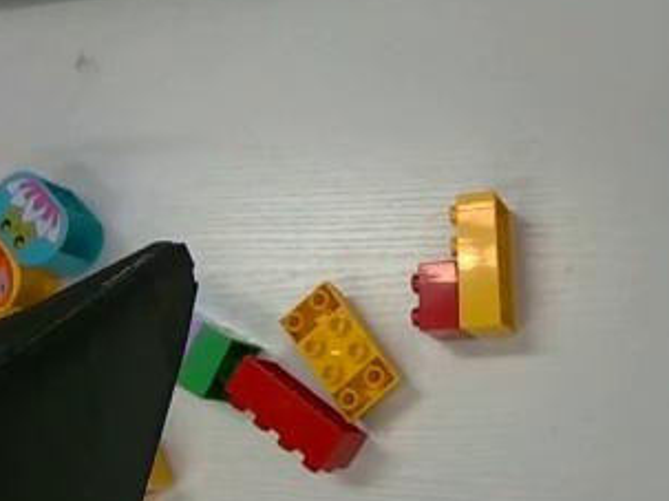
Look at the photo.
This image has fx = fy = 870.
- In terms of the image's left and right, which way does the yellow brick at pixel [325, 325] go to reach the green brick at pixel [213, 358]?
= left
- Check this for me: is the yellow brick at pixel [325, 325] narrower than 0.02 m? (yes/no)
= No
